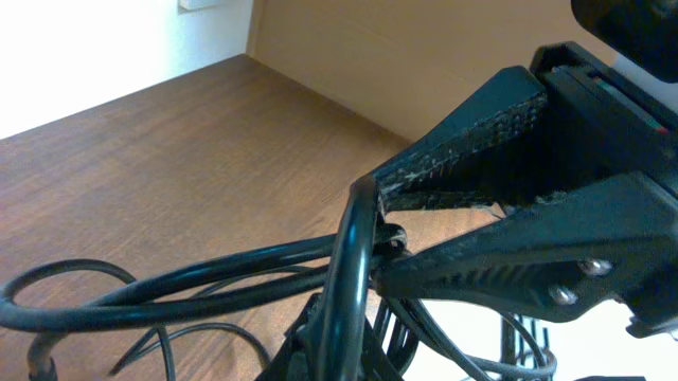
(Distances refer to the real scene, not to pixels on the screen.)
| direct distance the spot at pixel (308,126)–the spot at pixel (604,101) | 25.6 inches |
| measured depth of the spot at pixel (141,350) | 13.4 inches |
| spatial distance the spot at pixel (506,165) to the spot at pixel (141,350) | 14.7 inches |
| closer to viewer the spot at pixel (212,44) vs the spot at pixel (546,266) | The spot at pixel (546,266) |
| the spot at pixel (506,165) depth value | 5.6 inches |
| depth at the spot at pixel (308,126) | 29.0 inches |
